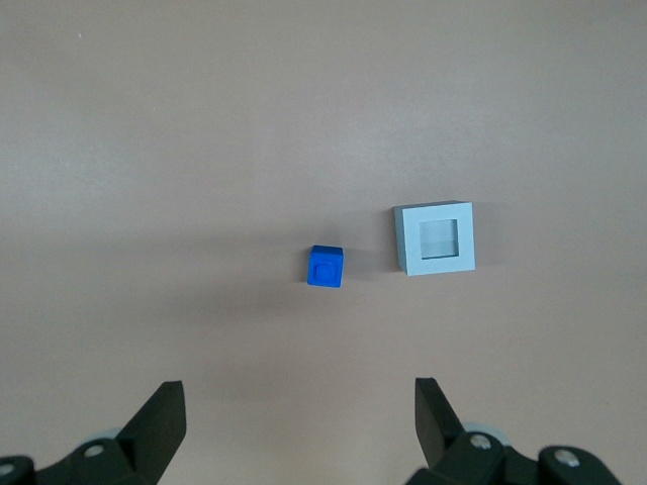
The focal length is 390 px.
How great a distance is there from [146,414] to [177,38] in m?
0.59

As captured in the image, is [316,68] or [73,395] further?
[73,395]

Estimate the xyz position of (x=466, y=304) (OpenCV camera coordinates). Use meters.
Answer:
(0.215, 0.096, 0.603)

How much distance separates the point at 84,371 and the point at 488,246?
678mm

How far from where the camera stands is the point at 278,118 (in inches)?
22.53

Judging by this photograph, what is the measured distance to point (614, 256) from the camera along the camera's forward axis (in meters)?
0.59

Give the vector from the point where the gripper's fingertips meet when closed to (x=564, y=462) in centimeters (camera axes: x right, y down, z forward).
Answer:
(6.3, -0.4, -6.8)

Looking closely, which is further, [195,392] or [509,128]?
[195,392]

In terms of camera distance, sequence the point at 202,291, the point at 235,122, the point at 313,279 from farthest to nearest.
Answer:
the point at 202,291
the point at 235,122
the point at 313,279

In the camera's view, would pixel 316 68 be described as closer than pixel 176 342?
Yes

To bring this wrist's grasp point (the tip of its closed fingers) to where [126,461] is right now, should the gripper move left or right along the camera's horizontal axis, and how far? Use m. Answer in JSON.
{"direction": "left", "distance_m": 0.045}

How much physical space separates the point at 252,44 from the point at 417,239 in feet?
1.20

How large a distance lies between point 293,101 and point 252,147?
0.296 ft

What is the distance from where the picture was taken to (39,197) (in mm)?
596

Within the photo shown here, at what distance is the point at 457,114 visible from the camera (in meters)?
0.56

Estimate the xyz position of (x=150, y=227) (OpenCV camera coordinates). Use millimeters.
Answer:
(-275, -24, 600)

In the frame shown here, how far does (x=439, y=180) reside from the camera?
1.899 ft

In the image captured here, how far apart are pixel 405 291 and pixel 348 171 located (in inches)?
8.04

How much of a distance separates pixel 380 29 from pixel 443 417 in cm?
56.7

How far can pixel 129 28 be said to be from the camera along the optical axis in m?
0.56

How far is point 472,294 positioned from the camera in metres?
0.60

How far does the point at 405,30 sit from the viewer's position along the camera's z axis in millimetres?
550

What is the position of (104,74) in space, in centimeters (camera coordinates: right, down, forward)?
(-32.9, -24.9, 56.9)

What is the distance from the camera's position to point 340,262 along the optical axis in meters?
0.54

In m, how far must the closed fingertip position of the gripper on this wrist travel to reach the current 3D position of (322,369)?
0.49

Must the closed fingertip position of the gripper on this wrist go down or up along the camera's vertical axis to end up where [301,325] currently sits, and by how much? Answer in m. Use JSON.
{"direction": "down", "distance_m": 0.077}

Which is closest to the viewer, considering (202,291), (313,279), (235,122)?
(313,279)
